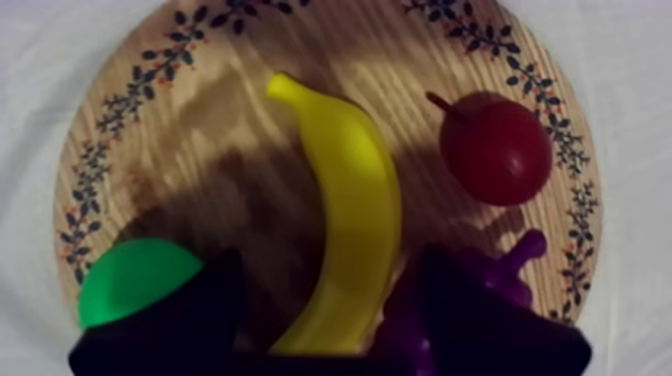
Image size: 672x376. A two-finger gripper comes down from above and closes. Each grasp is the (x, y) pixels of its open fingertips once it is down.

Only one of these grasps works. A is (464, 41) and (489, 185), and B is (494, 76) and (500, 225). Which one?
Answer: B

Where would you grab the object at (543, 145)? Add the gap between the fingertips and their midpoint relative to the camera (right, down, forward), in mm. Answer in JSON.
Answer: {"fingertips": [[482, 223], [495, 79]], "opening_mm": 68, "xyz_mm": [67, -18, 173]}

